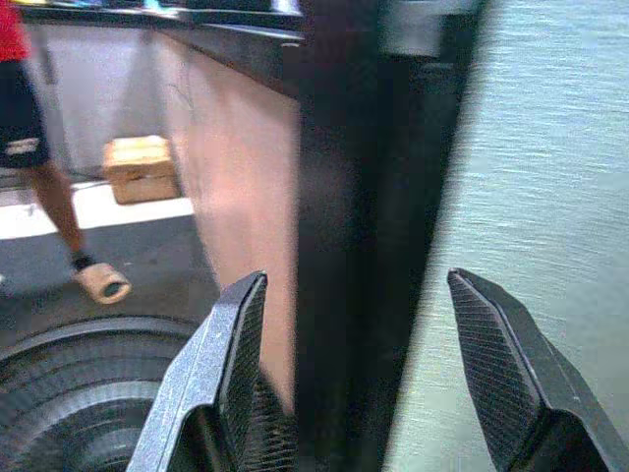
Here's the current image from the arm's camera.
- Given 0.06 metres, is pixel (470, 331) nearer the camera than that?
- no
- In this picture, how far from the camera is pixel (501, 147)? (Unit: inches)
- 6.8 inches
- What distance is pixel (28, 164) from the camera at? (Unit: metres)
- 1.094 metres
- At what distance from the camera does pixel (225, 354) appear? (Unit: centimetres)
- 7.6 centimetres
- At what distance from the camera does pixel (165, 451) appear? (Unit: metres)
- 0.062 metres
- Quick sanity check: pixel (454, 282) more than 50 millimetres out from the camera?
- yes
